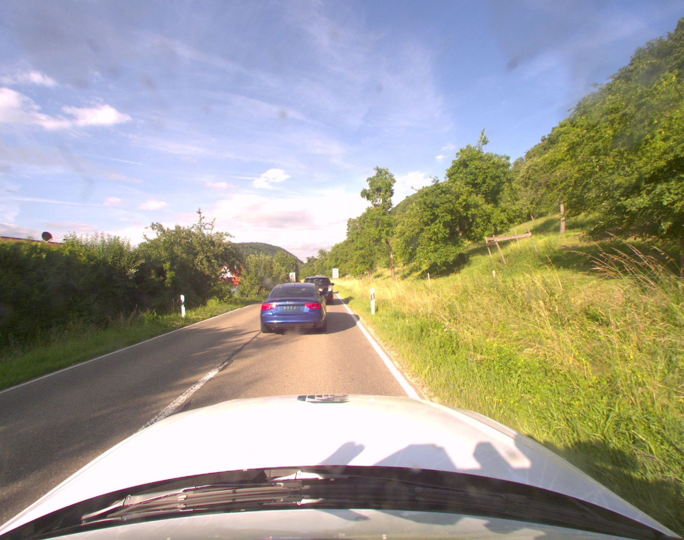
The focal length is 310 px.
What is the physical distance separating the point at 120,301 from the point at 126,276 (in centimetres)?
131

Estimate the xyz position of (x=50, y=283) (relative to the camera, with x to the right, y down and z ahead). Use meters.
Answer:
(-10.03, 0.46, 9.93)

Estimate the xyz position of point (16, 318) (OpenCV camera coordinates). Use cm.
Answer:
(-1038, 152, 911)

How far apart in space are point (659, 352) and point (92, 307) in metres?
16.2

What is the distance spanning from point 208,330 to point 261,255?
35.9 m

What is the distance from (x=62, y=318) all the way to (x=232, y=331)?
7.36m

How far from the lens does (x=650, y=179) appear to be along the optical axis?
27.7 ft

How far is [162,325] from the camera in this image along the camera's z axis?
980cm

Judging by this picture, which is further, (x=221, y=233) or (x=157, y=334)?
(x=221, y=233)

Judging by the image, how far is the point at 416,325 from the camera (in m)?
7.34

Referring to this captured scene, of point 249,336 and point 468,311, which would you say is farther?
point 468,311

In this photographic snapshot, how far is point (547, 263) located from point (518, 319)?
932 cm

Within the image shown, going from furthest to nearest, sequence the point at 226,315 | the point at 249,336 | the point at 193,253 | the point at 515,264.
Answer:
the point at 193,253 → the point at 515,264 → the point at 226,315 → the point at 249,336

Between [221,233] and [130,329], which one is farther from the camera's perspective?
[221,233]

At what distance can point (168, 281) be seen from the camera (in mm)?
14656

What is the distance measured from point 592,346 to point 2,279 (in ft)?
46.6

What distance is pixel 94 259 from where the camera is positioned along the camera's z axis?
1254 centimetres

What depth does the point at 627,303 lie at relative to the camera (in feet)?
17.0

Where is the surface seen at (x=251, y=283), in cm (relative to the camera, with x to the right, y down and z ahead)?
(-1296, 184, 4321)

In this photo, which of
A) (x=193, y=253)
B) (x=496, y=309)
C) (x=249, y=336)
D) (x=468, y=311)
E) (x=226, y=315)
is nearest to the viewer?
(x=496, y=309)

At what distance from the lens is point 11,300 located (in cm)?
880

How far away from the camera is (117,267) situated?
12.9 meters

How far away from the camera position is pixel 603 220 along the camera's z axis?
919 cm
